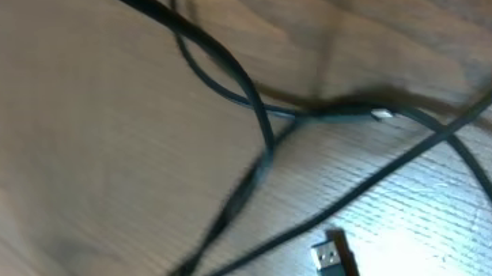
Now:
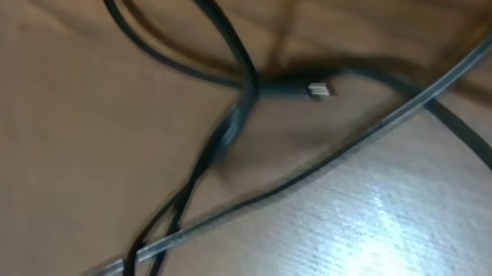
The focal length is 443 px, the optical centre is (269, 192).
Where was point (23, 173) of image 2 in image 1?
[106, 135]
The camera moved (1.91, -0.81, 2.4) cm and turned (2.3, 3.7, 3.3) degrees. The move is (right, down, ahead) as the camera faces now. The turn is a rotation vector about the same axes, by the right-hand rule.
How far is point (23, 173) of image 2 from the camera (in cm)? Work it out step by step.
In image 1: (106, 135)
Lens distortion: small
Corrected for the turn = (106, 135) rotated by (-2.3, -3.7, -3.3) degrees = (71, 162)
Parallax in x = 71 - 23 = 48 px
Pixels from centre = 71 - 269 = -198 px
Depth = (focal length · move right - pixels from centre · move ahead) / parallax = (443 · 1.91 - (-198) · 2.4) / 48 = (846.13 - (-475.2)) / 48 = 1321.33 / 48 = 27.5 cm
